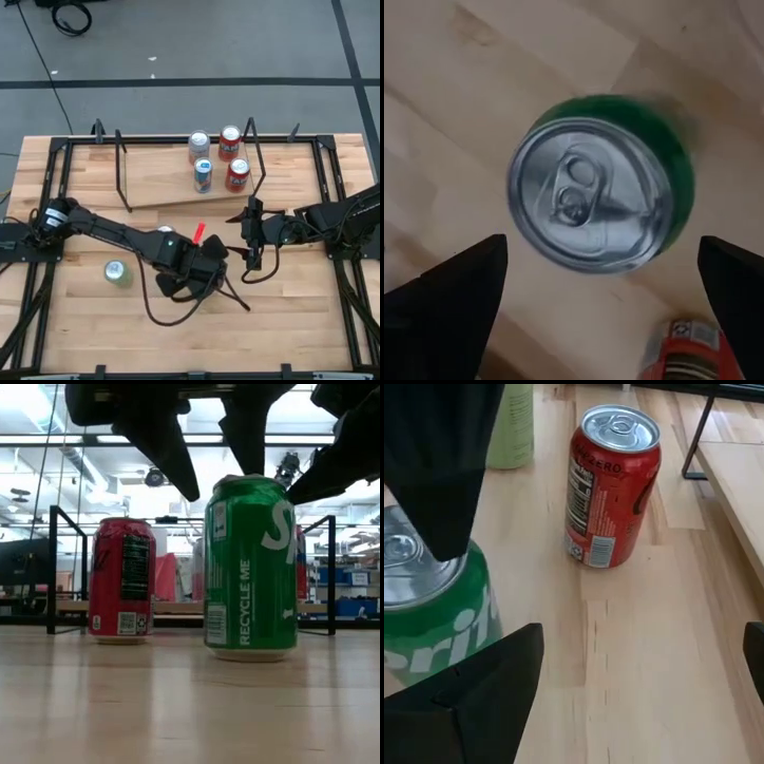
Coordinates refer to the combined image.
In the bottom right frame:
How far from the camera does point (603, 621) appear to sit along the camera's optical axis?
0.910 feet

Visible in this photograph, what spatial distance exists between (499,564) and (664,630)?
0.151 meters

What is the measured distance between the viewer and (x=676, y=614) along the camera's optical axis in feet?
0.934

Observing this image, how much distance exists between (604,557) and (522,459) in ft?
0.530

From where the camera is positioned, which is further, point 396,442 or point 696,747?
point 696,747

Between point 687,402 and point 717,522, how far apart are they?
0.263 m

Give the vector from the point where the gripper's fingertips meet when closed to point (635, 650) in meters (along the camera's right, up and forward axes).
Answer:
(0.024, -0.040, 0.157)

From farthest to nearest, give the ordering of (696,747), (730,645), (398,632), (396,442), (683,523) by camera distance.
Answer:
(683,523)
(730,645)
(696,747)
(398,632)
(396,442)

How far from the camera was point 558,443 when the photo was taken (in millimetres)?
417

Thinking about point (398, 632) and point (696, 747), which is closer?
point (398, 632)

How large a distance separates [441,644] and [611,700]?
13.1 cm

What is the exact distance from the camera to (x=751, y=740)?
0.226 metres

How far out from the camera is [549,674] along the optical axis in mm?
249

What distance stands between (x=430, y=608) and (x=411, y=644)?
0.018 meters

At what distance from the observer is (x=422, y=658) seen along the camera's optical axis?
0.530 feet

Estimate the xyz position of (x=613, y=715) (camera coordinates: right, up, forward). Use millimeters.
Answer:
(28, -97, 234)

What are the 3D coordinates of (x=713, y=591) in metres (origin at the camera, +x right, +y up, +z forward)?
(0.128, -0.016, 0.302)

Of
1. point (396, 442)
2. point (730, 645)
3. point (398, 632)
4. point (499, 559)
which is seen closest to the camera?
point (396, 442)

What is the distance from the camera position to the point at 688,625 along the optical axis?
279mm

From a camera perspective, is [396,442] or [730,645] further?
[730,645]

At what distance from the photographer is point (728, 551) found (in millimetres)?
333

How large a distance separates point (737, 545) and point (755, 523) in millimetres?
48

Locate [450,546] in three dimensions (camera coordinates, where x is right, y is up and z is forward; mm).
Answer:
(-46, 10, 135)

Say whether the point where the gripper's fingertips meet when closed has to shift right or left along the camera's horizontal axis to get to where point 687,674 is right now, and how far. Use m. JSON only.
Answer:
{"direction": "right", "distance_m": 0.063}

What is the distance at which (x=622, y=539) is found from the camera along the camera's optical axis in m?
0.273

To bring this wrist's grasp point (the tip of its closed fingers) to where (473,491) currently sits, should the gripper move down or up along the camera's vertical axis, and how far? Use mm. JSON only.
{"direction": "up", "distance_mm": 48}

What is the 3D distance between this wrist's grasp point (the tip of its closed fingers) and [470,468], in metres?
0.079
